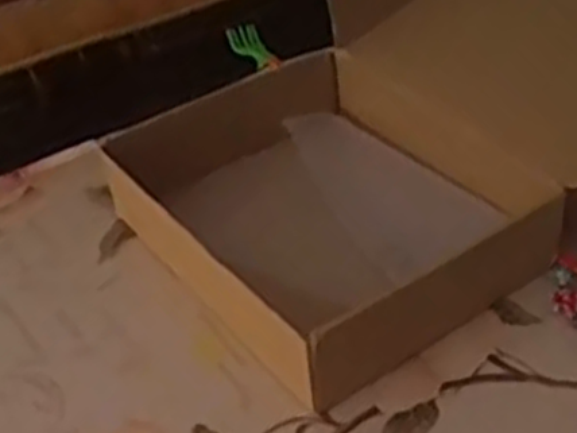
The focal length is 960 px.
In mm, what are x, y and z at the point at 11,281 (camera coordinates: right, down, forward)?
(-239, 56, 871)

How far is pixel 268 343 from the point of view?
0.766m

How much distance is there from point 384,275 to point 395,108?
0.650 ft

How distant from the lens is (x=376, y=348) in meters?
0.710

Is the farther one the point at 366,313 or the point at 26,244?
the point at 26,244

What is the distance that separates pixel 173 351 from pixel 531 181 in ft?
1.061

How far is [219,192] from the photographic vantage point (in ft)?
2.949

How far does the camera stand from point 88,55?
1.474 metres

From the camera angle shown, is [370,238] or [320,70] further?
[320,70]

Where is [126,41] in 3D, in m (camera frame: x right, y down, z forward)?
(-0.242, -0.264, 1.488)

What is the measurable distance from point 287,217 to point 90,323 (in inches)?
7.71

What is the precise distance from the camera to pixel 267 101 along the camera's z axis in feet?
3.168

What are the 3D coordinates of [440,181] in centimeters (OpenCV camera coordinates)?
(14.2, -3.3, 89.1)

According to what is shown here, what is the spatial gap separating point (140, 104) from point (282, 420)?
2.901ft

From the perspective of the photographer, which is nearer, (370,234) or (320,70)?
(370,234)

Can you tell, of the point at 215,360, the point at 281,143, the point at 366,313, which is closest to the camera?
the point at 366,313

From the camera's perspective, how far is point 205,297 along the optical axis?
81.8 cm

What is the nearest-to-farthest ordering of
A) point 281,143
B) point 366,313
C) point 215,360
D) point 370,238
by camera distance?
point 366,313, point 215,360, point 370,238, point 281,143

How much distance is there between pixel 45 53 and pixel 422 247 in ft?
2.688

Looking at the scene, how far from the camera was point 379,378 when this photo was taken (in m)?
0.719

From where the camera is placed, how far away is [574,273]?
0.791 meters

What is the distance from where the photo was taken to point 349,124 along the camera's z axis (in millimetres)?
979

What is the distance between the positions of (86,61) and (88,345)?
2.557 feet
